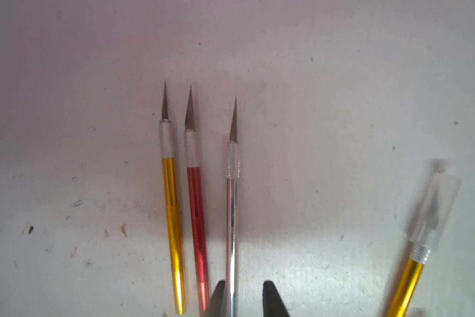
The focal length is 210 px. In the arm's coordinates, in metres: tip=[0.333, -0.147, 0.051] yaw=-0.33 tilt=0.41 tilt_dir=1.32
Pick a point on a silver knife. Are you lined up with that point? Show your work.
Silver knife: at (231, 237)
Spot straight below the gripper: (246, 255)
Error right in the image ~ -0.009 m
Error up in the image ~ 0.012 m
Image right, in the arm's axes = (cos(yaw), sin(yaw)) = (cos(-0.33), sin(-0.33)) = (0.946, -0.324)
Image up, in the arm's axes = (-sin(yaw), cos(yaw)) = (0.324, 0.946)
Move = error right * image right + error up * image up = -0.009 * (0.946, -0.324) + 0.012 * (0.324, 0.946) = (-0.005, 0.014) m
Goal = tip + move = (0.333, -0.147) + (-0.005, 0.014) = (0.328, -0.133) m
Length of the move = sqrt((-0.005)**2 + 0.014**2) = 0.015 m
Lined up (within 0.02 m)? 0.015 < 0.02, so yes
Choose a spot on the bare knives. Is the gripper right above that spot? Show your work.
Bare knives: at (197, 224)
Spot straight below the gripper: (246, 255)
Error right in the image ~ -0.030 m
Error up in the image ~ 0.020 m
Image right, in the arm's axes = (cos(yaw), sin(yaw)) = (cos(-0.33), sin(-0.33)) = (0.946, -0.324)
Image up, in the arm's axes = (-sin(yaw), cos(yaw)) = (0.324, 0.946)
Move = error right * image right + error up * image up = -0.030 * (0.946, -0.324) + 0.020 * (0.324, 0.946) = (-0.022, 0.029) m
Goal = tip + move = (0.333, -0.147) + (-0.022, 0.029) = (0.311, -0.118) m
Length of the move = sqrt((-0.022)**2 + 0.029**2) = 0.036 m
Lined up (within 0.02 m)? 0.036 >= 0.02, so no
